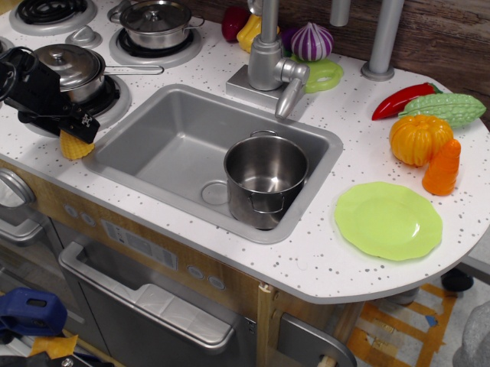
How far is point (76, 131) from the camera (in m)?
0.48
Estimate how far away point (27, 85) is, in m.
0.45
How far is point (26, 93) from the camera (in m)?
0.45
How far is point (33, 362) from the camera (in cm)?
20.6
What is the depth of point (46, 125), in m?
0.52
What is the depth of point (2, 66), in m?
0.42
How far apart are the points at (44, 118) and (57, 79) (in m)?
0.06
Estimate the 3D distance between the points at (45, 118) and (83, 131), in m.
0.06
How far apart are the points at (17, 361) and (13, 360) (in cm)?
5.5
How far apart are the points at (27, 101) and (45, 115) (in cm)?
2.2
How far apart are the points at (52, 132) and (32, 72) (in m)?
0.10
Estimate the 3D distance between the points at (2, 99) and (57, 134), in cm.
10.7
